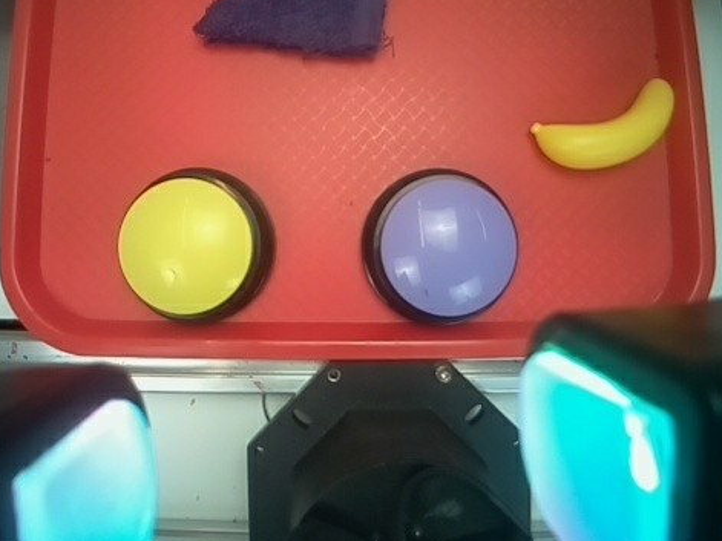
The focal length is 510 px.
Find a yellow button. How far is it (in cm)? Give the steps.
Location: (186, 235)
Endpoints: (138, 294), (234, 198)
Size in the image = sqrt((234 - 138)**2 + (294 - 198)**2) = 136 px
Physical size ~ 6.8 cm
Distance = focal length * physical size / size in the image = 510 * 6.8 / 136 = 25.5 cm
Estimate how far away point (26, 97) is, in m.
0.282
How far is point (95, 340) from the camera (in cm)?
27.4
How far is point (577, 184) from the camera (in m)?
0.295
